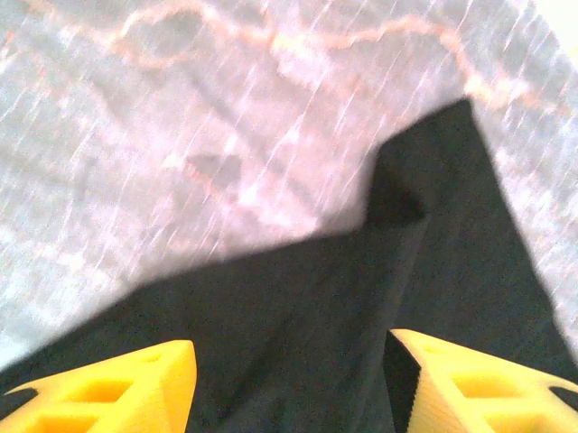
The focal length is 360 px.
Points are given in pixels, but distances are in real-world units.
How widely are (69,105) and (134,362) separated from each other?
0.348ft

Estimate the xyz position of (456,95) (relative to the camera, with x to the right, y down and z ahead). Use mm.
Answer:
(82, -58, 168)

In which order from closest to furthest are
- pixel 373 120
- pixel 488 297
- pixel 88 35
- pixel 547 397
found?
pixel 547 397 < pixel 88 35 < pixel 373 120 < pixel 488 297

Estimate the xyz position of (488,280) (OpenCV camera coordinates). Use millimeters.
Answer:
(105, 32, 182)

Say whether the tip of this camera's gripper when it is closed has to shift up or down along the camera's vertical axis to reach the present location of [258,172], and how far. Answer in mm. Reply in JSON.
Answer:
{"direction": "up", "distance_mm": 54}

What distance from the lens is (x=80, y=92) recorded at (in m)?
0.134

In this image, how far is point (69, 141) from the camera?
13.5 centimetres

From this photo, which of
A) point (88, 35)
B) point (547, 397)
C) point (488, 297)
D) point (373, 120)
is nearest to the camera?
point (547, 397)

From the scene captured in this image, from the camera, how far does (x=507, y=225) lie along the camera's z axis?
182 millimetres

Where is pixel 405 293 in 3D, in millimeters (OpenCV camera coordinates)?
(59, 37, 173)

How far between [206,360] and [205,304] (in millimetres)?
25

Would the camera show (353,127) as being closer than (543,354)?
Yes

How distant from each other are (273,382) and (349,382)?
3.7 cm

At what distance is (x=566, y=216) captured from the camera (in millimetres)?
190

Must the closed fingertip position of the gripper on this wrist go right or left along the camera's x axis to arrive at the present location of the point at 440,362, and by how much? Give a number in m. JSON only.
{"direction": "right", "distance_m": 0.031}

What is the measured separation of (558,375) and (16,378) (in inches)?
10.55

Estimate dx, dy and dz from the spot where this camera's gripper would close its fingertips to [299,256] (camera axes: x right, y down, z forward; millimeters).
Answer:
(5, -17, 66)

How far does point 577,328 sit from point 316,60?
8.08 inches

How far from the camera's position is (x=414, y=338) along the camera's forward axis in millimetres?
84

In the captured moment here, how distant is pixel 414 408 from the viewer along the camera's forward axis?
0.074 meters

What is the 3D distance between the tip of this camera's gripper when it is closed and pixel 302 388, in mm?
86

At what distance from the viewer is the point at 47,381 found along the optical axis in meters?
0.070

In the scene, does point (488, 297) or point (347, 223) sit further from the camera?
point (488, 297)

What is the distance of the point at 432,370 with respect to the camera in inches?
2.72

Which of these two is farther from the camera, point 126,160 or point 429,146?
point 429,146

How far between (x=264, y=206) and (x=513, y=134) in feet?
0.432

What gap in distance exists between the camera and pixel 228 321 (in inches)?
6.04
